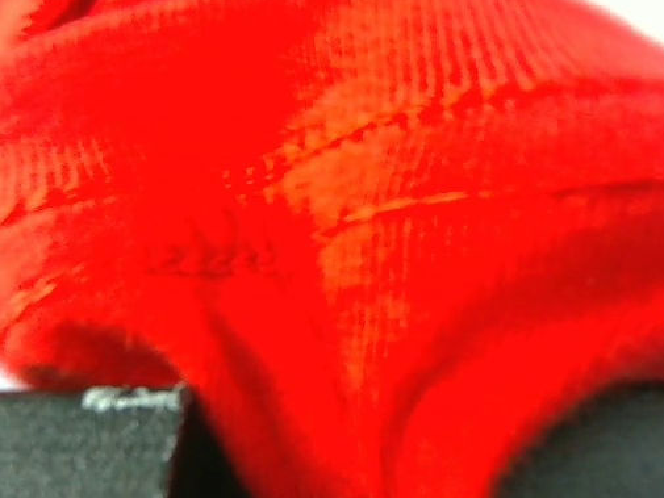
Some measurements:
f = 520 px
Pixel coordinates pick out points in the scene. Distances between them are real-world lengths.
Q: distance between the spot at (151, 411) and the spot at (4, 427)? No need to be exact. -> 1 centimetre.
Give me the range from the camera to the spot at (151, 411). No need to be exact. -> 3 centimetres.
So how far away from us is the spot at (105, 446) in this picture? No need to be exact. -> 3 centimetres.
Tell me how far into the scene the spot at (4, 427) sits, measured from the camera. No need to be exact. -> 3 centimetres.
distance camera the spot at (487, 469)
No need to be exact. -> 3 centimetres.
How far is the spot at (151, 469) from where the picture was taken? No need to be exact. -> 3 centimetres.
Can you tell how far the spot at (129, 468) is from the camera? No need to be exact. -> 3 centimetres.
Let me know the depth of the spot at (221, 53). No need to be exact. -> 6 centimetres.
